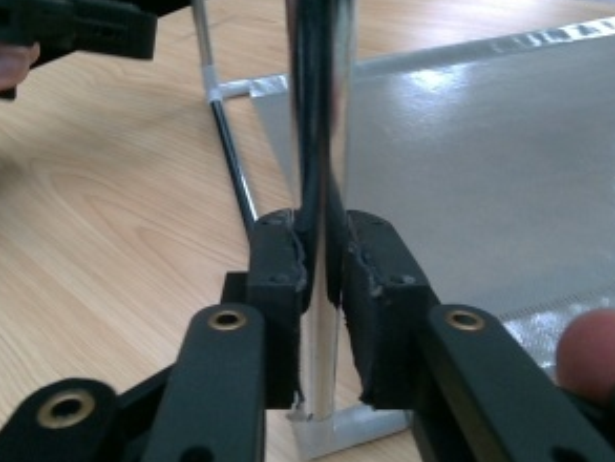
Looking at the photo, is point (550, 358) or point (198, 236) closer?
point (550, 358)

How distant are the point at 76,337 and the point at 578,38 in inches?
16.92

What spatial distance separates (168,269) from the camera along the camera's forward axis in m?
0.211

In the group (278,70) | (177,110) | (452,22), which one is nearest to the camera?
(177,110)

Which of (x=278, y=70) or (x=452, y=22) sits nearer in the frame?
(x=278, y=70)

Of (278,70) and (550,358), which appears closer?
(550,358)

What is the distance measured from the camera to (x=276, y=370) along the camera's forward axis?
0.253 ft

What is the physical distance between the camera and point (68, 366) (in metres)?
0.174

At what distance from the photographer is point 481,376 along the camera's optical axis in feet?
0.193

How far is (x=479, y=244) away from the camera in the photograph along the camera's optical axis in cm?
21.6

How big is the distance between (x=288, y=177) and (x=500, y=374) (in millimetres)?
211

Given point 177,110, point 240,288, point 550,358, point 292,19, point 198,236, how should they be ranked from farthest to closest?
point 177,110 > point 198,236 > point 550,358 > point 240,288 > point 292,19

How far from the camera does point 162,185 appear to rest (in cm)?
26.0

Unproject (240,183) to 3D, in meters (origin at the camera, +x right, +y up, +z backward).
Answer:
(-0.038, 0.027, -0.255)

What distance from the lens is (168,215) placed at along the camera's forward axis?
240 millimetres

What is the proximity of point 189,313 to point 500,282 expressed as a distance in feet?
0.435

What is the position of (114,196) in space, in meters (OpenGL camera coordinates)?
(-0.110, 0.020, -0.254)

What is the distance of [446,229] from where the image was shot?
0.734 feet

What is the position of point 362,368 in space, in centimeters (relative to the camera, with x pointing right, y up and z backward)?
(1.0, -2.5, -8.3)

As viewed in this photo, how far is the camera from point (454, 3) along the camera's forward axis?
469mm

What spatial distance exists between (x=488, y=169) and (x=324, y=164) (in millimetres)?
206

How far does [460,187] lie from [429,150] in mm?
39
